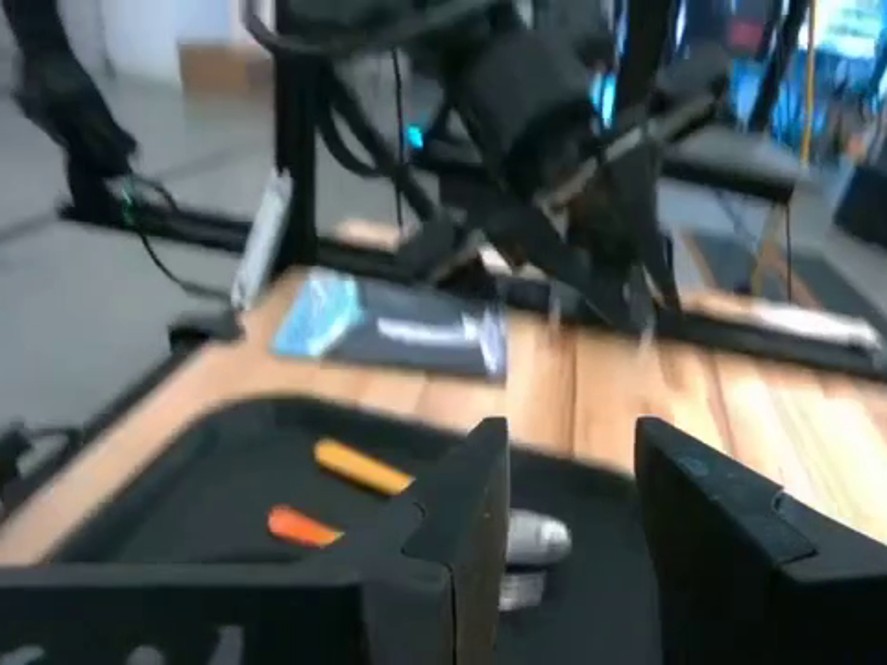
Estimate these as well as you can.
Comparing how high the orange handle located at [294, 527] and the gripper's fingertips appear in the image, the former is lower.
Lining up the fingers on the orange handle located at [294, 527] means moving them 15.3 cm to the left and 18.6 cm down.
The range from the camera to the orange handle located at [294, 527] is 37.1 cm.
